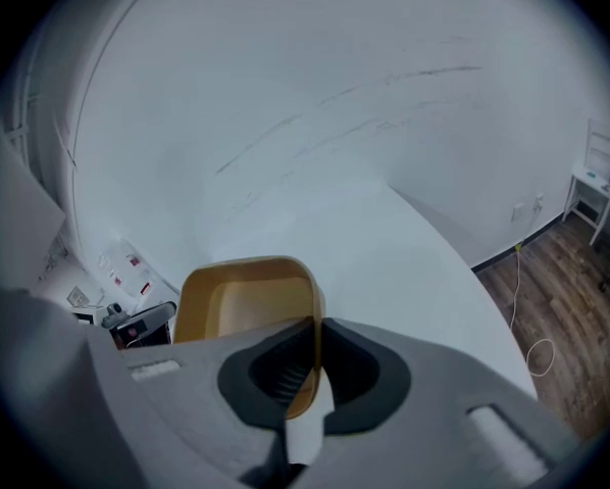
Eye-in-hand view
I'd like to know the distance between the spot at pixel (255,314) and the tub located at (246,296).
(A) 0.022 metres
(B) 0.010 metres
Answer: A
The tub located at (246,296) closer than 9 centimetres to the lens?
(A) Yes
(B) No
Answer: B
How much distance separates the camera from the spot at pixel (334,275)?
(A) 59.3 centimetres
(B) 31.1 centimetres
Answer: B
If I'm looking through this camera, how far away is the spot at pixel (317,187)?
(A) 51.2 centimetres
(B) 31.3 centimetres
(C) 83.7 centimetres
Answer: A
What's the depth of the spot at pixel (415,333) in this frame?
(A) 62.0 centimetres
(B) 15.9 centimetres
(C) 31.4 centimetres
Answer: B
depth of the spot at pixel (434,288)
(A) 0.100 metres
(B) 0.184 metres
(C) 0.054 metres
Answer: B
